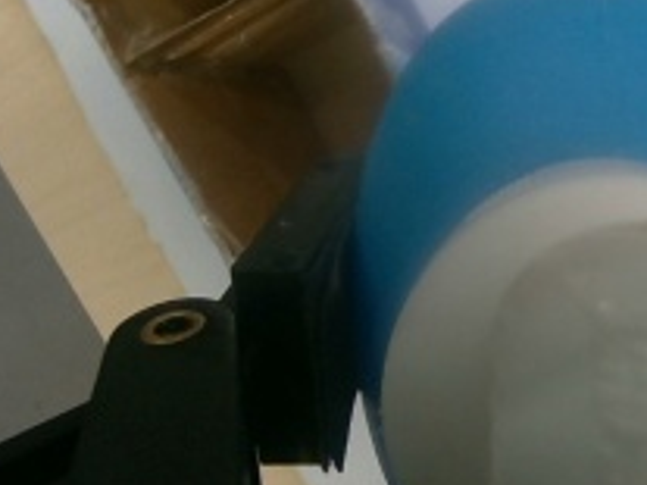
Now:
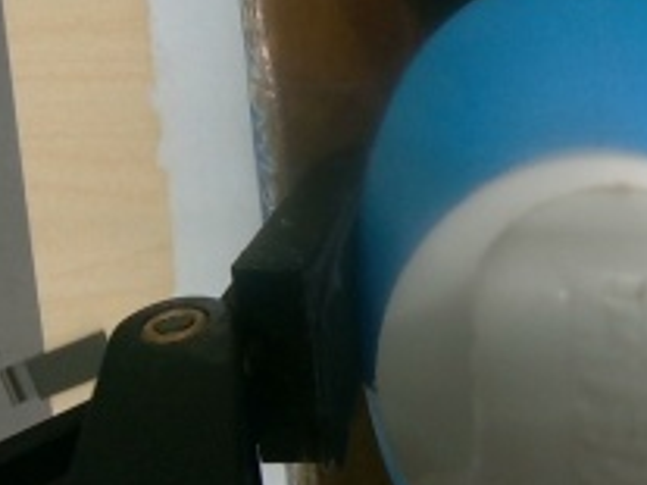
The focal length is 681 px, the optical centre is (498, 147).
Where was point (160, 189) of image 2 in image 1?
[162, 258]
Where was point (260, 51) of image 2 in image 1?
[158, 134]
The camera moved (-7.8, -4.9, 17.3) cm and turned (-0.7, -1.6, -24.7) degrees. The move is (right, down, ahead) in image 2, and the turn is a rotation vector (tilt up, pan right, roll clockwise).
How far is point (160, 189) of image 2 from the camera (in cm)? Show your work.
Match in image 1: (162, 258)
Lens distortion: small
Without the rotation = (162, 258) rotated by (0.7, 1.6, 24.7) degrees = (171, 104)
Shift in y = 104 - 189 = -85 px
Pixels from centre = 104 - 147 = -43 px
Depth = (focal length * move down - pixels from centre * move ahead) / shift = (681 * (-4.9) - (-43) * 17.3) / (-85) = (-3336.9 - (-743.9)) / (-85) = -2593 / (-85) = 30.5 cm
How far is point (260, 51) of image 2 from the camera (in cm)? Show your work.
Match in image 1: (158, 134)
Lens distortion: small
Without the rotation = (158, 134) rotated by (0.7, 1.6, 24.7) degrees = (218, -9)
Shift in y = -9 - 51 = -60 px
Pixels from centre = -9 - 147 = -156 px
Depth = (focal length * move down - pixels from centre * move ahead) / shift = (681 * (-4.9) - (-156) * 17.3) / (-60) = (-3336.9 - (-2698.8)) / (-60) = -638.1 / (-60) = 10.6 cm
